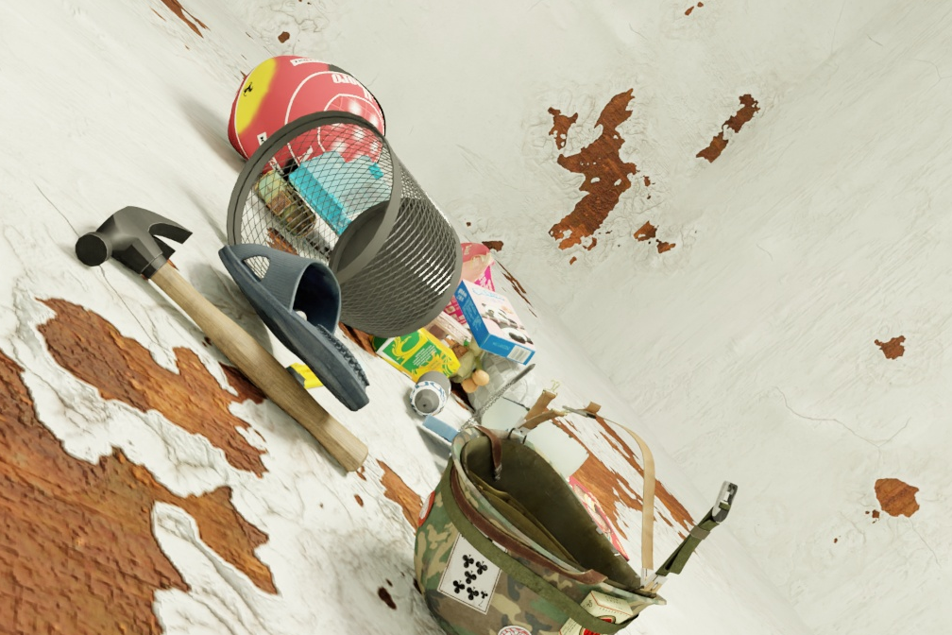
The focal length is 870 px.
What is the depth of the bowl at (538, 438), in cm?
118.2
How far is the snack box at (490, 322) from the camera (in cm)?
131.5
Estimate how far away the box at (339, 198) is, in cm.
128.0
